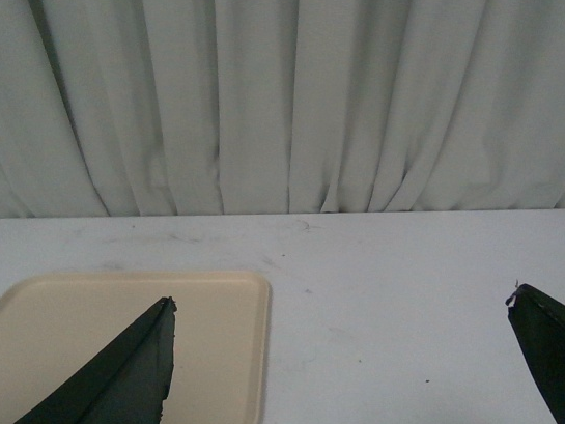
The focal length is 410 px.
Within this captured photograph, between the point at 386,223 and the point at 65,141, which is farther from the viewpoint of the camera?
the point at 386,223

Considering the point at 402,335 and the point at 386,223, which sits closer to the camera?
the point at 402,335

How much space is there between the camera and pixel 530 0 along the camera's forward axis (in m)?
0.454

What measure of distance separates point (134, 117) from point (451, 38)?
39.4 cm

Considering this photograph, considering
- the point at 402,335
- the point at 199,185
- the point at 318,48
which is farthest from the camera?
the point at 199,185

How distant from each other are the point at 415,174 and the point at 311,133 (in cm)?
16.3

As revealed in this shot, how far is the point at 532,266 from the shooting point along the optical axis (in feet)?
1.709

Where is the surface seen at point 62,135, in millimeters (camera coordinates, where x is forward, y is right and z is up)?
(552, -292, 102)

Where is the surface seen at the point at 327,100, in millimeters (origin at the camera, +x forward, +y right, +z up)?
(508, 55, 139)

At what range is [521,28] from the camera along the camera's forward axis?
0.472 metres

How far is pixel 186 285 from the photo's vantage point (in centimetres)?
50.3

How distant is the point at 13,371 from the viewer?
1.310 ft

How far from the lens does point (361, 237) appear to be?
0.586 meters

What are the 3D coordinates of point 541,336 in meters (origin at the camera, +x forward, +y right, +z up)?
(0.087, 0.056, -0.027)

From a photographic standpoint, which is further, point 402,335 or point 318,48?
point 318,48

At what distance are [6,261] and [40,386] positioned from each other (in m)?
0.246

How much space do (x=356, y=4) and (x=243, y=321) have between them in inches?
14.47

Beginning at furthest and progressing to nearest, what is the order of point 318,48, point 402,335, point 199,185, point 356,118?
point 199,185, point 356,118, point 318,48, point 402,335

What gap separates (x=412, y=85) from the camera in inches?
19.45

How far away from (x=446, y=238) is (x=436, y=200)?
0.074 m

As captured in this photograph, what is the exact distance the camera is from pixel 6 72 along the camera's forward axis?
1.630ft

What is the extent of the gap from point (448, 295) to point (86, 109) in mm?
507

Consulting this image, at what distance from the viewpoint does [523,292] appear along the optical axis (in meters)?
0.094
